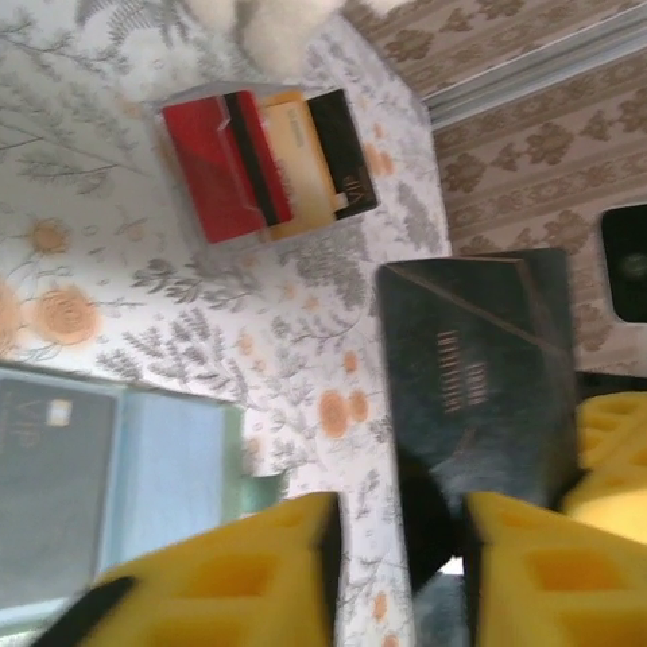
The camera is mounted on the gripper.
In the plane perpendicular to the gripper's axis, the tool must move to align with the black credit card near (475, 364) by 1.3 cm to the right and 2.3 cm up.
The separation between the fingertips and the red-yellow-black striped block near (266, 162) measures 28.9 cm.
The approach depth from the fingertips to the black credit card near (475, 364) is about 1.4 cm.
